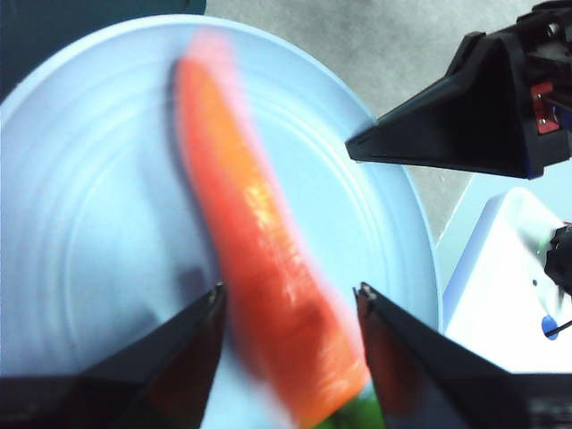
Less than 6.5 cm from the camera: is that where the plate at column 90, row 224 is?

No.

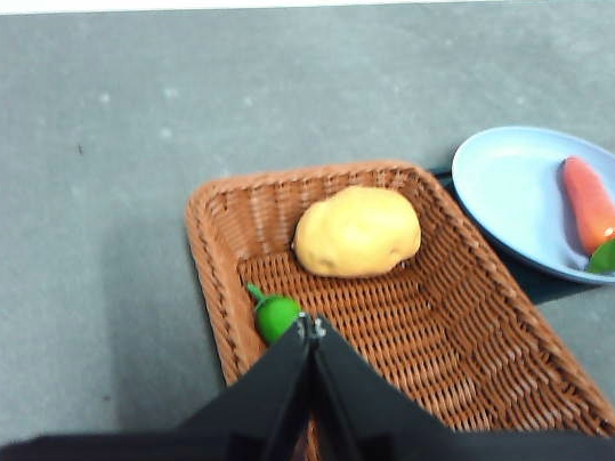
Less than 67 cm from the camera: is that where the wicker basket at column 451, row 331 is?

Yes.

